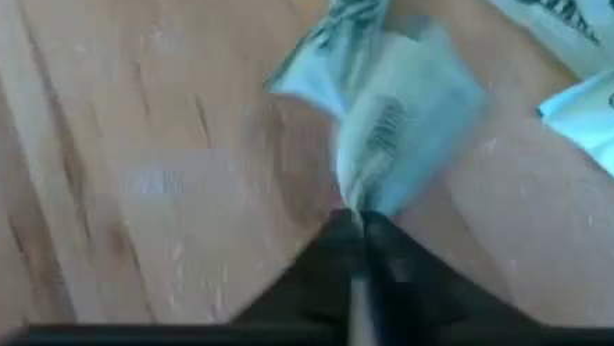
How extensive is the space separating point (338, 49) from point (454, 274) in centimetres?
5.8

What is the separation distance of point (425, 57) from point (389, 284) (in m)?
0.056

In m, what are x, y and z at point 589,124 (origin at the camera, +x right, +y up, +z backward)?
(0.065, 0.011, -0.101)

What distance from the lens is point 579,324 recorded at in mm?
101

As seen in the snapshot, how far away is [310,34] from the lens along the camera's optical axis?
0.109 m

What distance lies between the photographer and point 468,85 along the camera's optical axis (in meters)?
0.108

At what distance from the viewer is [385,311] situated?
81 millimetres

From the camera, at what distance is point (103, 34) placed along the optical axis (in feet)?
0.378

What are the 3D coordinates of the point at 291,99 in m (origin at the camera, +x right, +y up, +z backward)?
(-0.004, 0.018, -0.111)

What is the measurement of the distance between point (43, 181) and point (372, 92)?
83 mm

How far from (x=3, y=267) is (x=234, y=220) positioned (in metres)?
0.056

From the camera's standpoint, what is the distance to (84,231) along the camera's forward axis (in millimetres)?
110

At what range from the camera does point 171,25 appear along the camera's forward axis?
11.5 centimetres

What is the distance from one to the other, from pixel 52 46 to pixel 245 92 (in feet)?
0.170

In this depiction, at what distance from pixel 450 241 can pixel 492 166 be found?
2.1 centimetres

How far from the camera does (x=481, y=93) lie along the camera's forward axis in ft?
0.356

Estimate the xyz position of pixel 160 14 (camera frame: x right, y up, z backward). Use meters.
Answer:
(-0.038, 0.041, -0.115)

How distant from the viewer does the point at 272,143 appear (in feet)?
0.360
